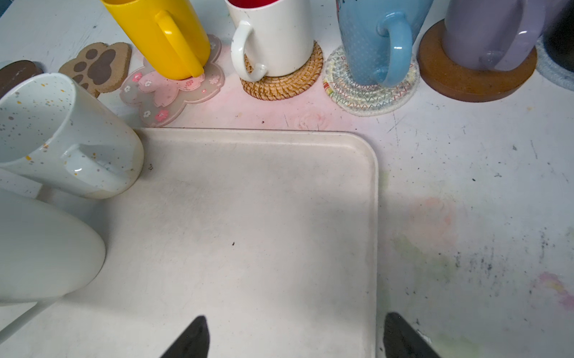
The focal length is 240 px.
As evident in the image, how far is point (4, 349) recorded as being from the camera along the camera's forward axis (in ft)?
0.776

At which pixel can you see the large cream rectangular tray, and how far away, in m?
(259, 224), 0.237 m

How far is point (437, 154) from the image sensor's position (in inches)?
9.19

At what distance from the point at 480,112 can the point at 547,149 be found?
0.062 metres

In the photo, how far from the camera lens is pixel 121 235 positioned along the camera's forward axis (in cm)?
26.2

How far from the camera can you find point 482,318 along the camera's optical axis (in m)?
0.176

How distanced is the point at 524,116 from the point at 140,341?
40.8 centimetres

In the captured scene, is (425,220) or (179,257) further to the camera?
(179,257)

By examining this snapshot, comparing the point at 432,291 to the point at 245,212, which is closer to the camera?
the point at 432,291

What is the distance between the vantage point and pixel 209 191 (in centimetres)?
26.3

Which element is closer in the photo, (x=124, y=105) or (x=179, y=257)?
(x=179, y=257)

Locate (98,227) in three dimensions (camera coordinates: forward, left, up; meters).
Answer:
(0.272, 0.210, -0.051)

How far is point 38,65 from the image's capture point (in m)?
0.435

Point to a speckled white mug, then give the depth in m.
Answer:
(61,137), 0.202 m

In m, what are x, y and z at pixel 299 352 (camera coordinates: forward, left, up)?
(0.188, -0.010, -0.128)

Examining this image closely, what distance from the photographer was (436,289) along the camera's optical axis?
19.0cm

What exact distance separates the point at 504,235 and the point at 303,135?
0.633 ft

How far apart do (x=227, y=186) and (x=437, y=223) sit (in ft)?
0.666

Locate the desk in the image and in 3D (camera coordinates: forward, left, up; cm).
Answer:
(503,205), at (20.4, -18.5, -2.1)

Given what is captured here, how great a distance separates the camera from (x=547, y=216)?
0.639ft
